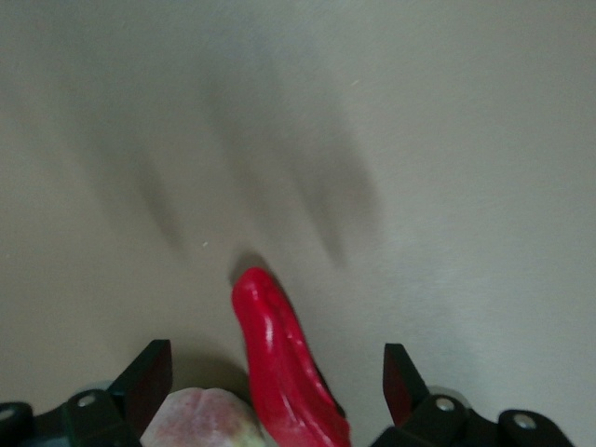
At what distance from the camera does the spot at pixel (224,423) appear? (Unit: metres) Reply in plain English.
About 0.202 m from the camera.

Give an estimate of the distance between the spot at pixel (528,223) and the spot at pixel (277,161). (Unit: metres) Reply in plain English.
Around 0.147 m, point to point.

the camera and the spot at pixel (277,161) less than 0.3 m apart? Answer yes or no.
Yes

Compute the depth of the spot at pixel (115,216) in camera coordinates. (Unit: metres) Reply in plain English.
I'd say 0.220 m.

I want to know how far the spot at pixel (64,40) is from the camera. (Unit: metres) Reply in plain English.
Depth: 0.199 m.

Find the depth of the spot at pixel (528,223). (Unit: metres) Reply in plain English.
0.203 m, roughly.

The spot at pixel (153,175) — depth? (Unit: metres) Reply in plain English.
Looks like 0.212 m.

